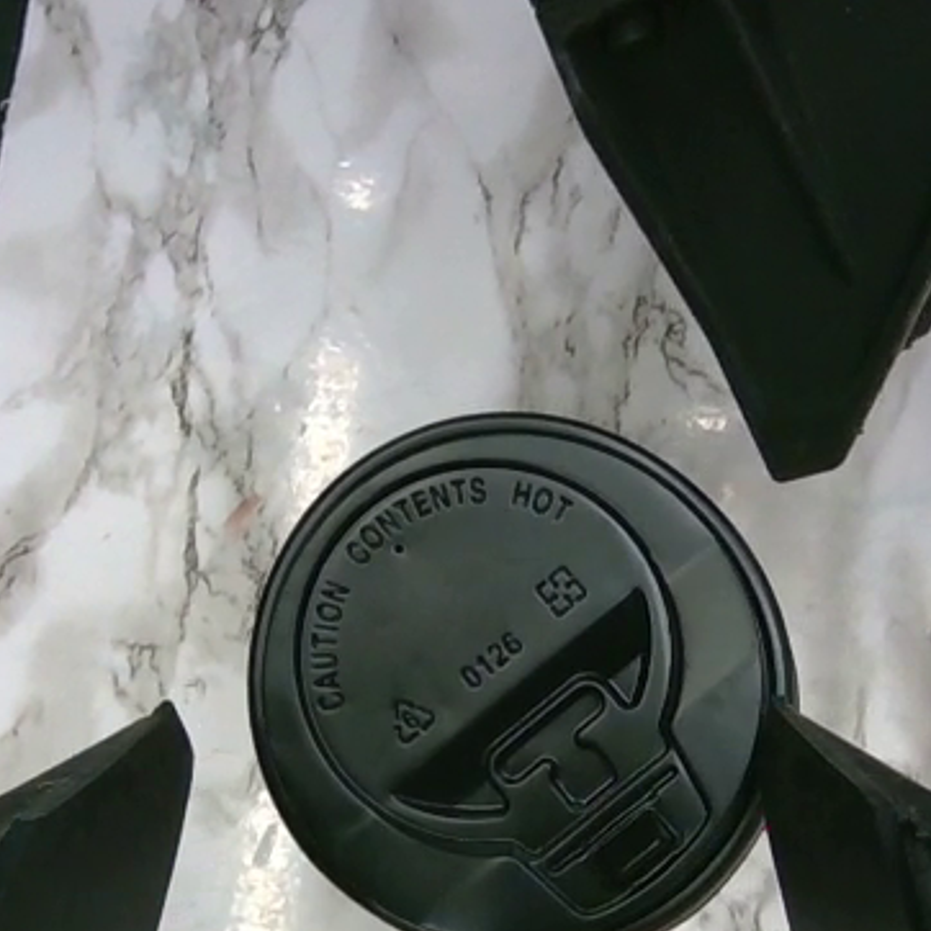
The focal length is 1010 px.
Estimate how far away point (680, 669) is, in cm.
14.7
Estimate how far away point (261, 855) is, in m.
0.277
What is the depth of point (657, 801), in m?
0.145
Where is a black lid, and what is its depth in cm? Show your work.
Position in the image: (523, 657)
Opposite edges: (258, 625), (755, 744)
Span in the image = sqrt((755 - 258)^2 + (744 - 625)^2) = 511 px
True span: about 7.5 cm
Depth = focal length * true span / span in the image = 1010 * 7.5 / 511 = 14.8 cm
